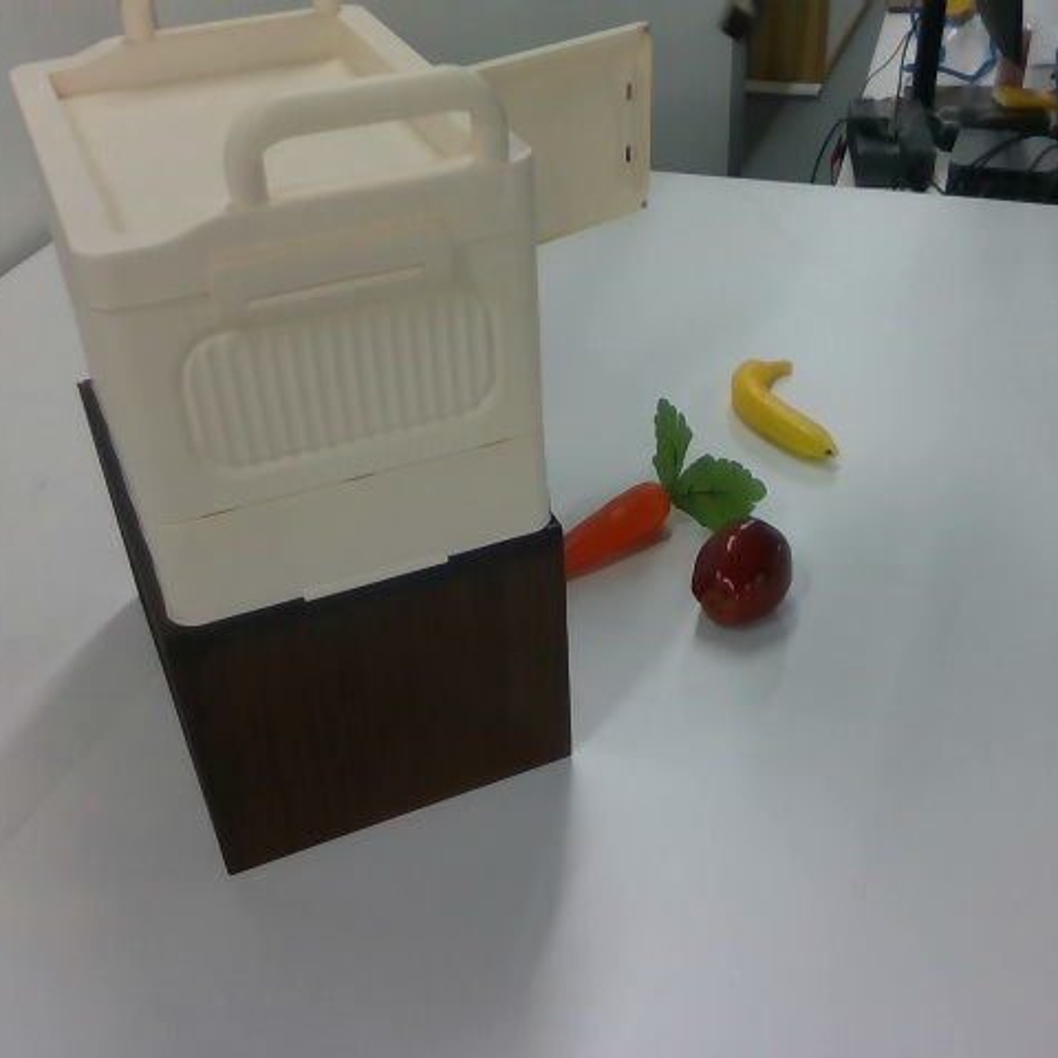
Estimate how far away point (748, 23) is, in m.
1.05
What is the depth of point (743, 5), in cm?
104.3
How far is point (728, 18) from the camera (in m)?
1.05
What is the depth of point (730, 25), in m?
1.05
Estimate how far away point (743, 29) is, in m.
1.06
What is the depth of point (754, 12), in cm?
104.7
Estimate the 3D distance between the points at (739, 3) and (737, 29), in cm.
2.0
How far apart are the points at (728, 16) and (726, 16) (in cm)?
0.2
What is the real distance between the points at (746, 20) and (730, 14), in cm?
1.4
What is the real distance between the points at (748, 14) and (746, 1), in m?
0.01
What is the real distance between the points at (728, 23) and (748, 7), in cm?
2.1
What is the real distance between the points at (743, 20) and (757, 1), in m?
0.02
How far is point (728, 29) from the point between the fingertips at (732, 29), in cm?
0.7
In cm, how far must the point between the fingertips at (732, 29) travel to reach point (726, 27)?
0.8
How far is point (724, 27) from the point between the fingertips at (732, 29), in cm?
0.9
